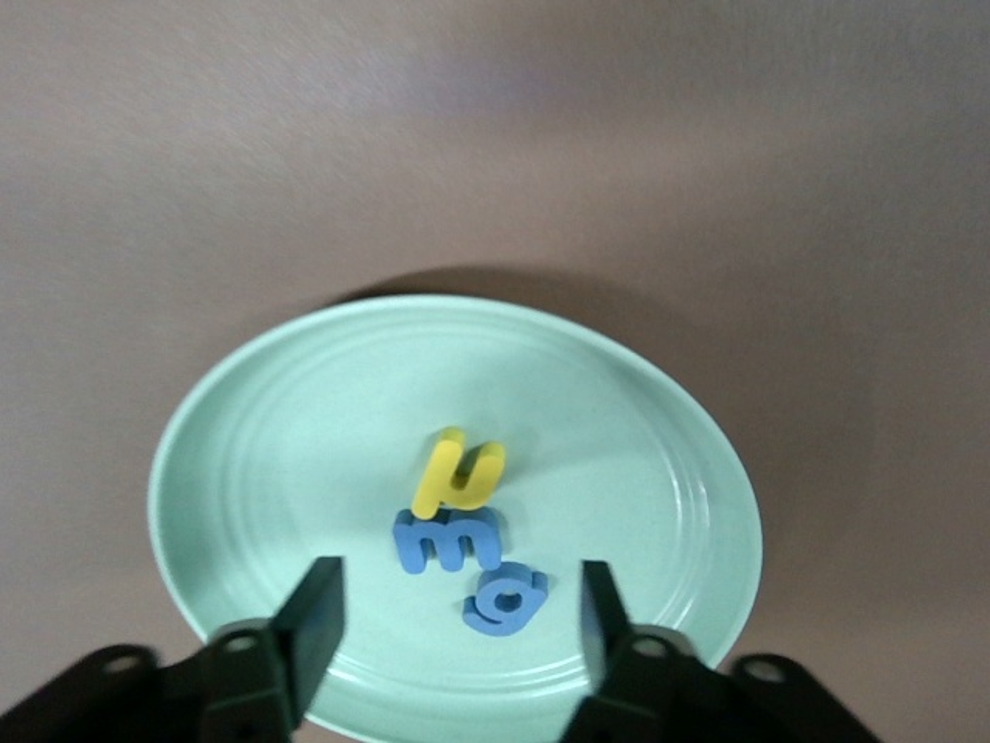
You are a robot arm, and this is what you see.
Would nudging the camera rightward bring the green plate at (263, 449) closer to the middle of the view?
no
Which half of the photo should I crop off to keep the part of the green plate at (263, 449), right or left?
right
